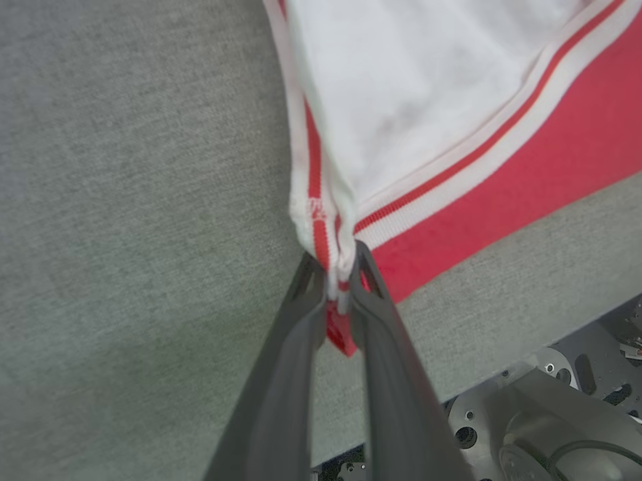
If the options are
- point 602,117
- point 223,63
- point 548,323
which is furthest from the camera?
point 548,323

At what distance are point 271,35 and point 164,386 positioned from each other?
12.5cm

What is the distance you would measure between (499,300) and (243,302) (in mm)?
106

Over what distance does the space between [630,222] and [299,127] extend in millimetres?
162

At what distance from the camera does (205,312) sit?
4.48 inches

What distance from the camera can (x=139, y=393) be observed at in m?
0.115

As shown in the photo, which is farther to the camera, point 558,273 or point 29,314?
point 558,273

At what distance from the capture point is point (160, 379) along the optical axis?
11.5 centimetres

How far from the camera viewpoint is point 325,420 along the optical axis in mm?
133

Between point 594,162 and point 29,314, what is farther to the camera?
point 594,162

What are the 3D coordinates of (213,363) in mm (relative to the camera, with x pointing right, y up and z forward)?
(-38, -44, 118)

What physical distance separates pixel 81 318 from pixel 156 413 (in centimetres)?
4.3

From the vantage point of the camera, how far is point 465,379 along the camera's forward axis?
144mm

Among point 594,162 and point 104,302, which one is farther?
point 594,162

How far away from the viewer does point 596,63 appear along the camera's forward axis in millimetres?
119

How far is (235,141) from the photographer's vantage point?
10.5cm

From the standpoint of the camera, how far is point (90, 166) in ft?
0.322

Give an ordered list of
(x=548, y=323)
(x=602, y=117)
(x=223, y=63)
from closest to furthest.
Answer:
(x=223, y=63)
(x=602, y=117)
(x=548, y=323)

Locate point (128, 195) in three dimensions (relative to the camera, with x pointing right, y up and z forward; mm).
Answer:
(-60, 14, 102)

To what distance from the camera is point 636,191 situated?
143 mm

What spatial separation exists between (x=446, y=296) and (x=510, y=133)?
6.6 cm

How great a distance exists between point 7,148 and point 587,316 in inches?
9.45

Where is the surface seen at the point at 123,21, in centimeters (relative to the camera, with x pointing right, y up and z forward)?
(-5.9, 6.6, 9.4)
